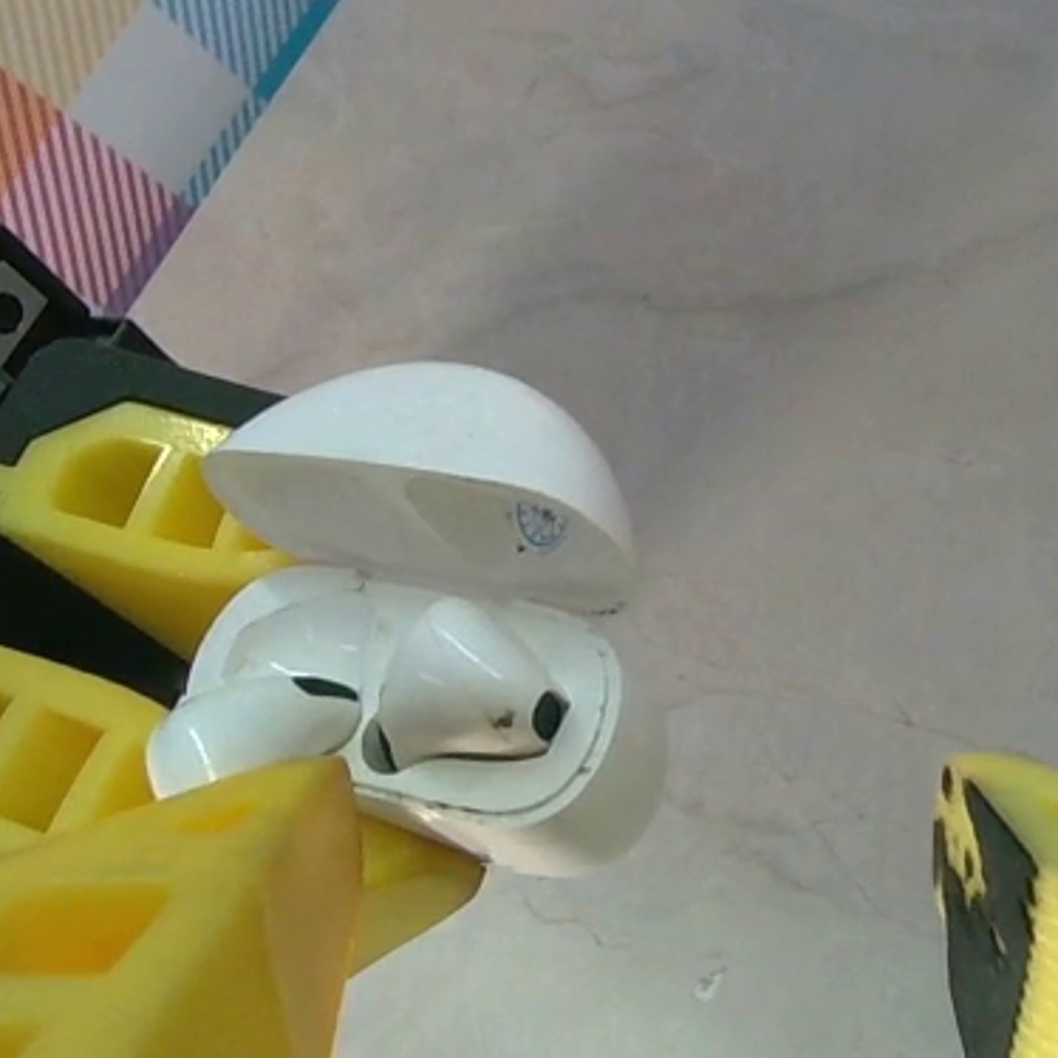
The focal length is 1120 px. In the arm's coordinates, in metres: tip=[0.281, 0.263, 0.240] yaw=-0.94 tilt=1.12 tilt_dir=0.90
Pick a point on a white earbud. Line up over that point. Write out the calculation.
White earbud: pixel (465, 694)
Where the gripper would land: (643, 813)
Error right in the image ≈ -0.010 m
Error up in the image ≈ 0.008 m
Image right, in the arm's axes = (cos(yaw), sin(yaw)) = (cos(-0.94), sin(-0.94)) = (0.590, -0.808)
Image up, in the arm's axes = (-sin(yaw), cos(yaw)) = (0.808, 0.590)
Move = error right × image right + error up × image up = -0.010 × (0.590, -0.808) + 0.008 × (0.808, 0.590) = (0.001, 0.013) m
Goal = tip + move = (0.281, 0.263) + (0.001, 0.013) = (0.282, 0.276) m
Length of the move = √(0.001² + 0.013²) = 0.013 m
Lined up to begin with (within 0.02 m)? 0.013 < 0.02, so yes
